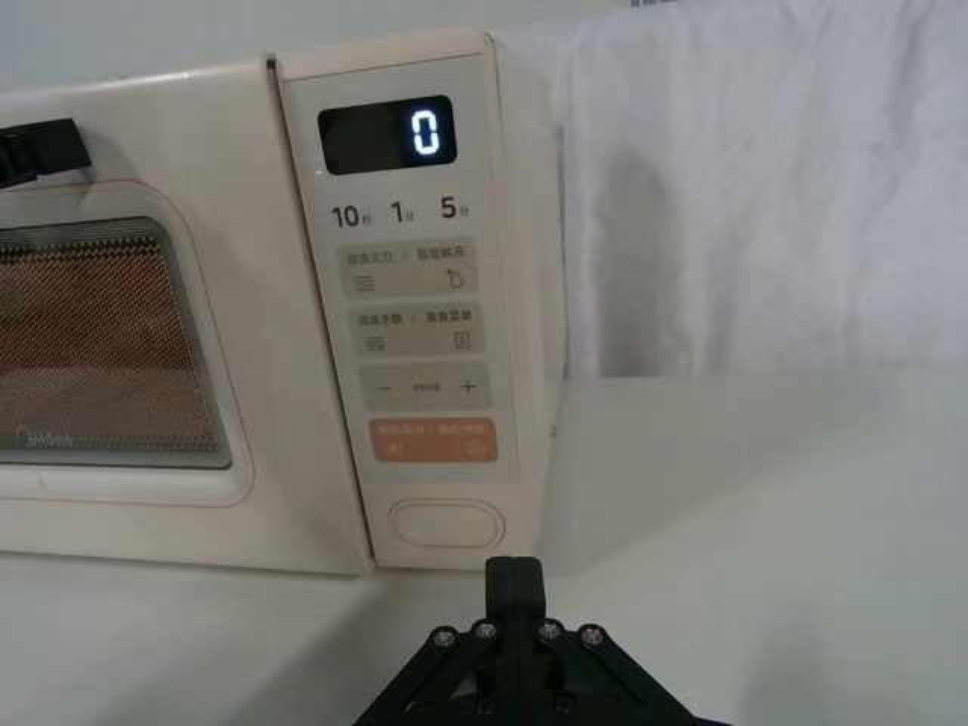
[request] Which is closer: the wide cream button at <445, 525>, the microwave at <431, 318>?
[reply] The microwave is the nearer one.
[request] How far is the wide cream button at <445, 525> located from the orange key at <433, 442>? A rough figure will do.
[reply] I get 2 inches.
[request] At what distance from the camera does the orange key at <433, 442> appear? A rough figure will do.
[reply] Somewhere near 11 inches.
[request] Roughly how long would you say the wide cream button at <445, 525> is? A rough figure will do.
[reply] 2 inches end to end.
